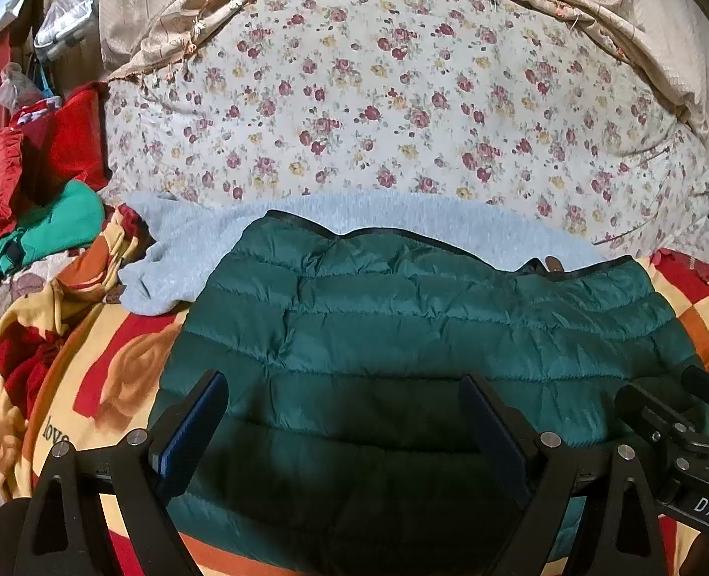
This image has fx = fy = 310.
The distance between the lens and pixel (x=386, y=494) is 106 mm.
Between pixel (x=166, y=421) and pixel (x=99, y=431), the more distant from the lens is pixel (x=99, y=431).
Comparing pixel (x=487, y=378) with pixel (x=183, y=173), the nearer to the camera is pixel (x=487, y=378).
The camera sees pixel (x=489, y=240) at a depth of 396 mm.
